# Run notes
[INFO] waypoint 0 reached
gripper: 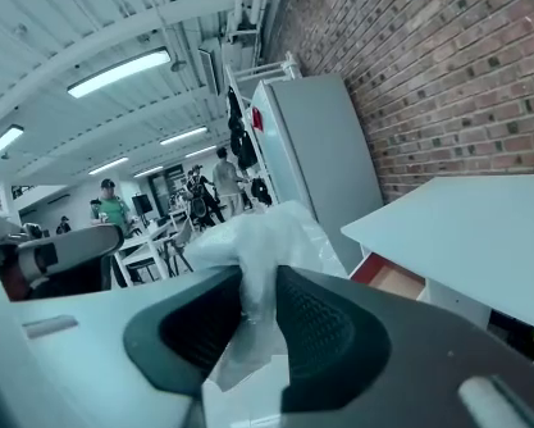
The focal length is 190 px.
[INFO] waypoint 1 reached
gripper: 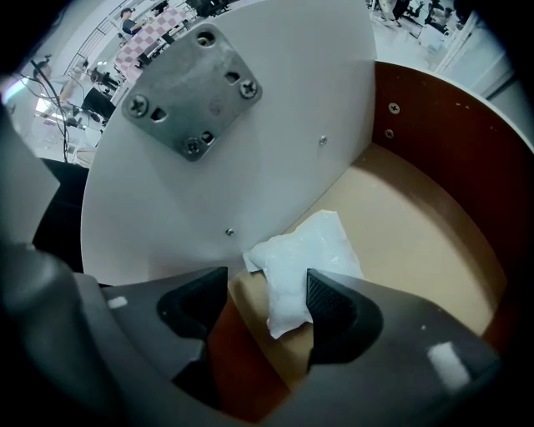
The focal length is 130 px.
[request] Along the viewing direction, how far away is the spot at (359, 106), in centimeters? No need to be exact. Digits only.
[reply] 8
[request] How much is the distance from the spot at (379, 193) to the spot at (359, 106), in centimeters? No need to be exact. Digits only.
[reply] 9
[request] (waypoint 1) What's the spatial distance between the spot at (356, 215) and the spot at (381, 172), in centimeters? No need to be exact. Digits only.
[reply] 6
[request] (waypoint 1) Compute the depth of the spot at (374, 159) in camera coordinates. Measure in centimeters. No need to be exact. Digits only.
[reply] 12
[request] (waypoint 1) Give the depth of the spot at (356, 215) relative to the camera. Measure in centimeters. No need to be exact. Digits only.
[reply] 11
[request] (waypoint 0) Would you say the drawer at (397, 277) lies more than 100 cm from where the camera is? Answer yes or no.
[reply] no
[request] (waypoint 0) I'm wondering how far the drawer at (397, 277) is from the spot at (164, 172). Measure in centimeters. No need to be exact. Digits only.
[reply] 418
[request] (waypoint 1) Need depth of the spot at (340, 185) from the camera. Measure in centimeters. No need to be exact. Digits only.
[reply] 13
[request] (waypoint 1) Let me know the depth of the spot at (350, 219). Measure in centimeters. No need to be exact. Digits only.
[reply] 11
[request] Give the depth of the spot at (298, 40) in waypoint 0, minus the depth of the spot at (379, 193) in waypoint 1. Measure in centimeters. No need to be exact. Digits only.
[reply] 111
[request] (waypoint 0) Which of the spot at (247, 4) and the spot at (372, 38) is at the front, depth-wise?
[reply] spot at (372, 38)
